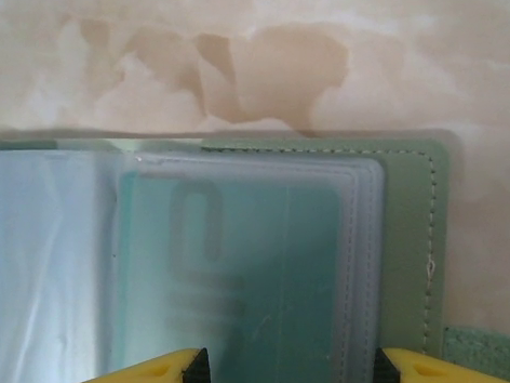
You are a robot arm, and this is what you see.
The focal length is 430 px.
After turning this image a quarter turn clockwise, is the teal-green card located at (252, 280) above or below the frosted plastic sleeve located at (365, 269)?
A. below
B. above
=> B.
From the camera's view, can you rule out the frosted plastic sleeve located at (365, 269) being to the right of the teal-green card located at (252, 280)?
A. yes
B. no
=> B.
